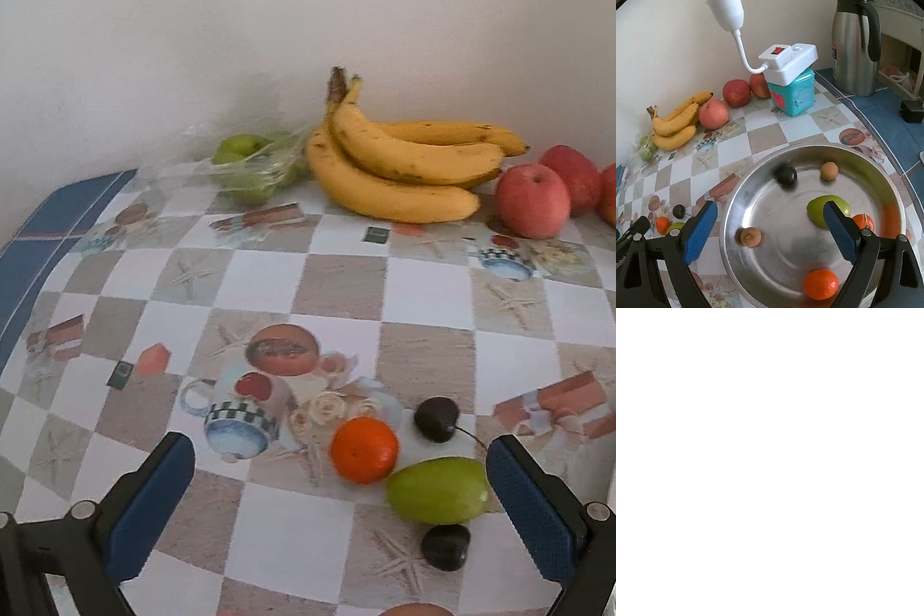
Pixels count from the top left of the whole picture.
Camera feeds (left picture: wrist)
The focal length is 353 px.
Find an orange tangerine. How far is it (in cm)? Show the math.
Pixel: (364, 450)
Endpoints: (334, 433), (395, 468)
Apparent span = √((395 − 334)² + (468 − 433)²) = 70 px
Actual span ≈ 3.7 cm
Depth = focal length × actual span ÷ apparent span = 353 × 3.7 ÷ 70 = 18.7 cm
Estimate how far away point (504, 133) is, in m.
0.279
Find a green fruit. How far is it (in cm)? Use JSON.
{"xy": [438, 490], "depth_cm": 15.5}
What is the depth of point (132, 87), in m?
0.344
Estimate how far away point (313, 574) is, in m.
0.160
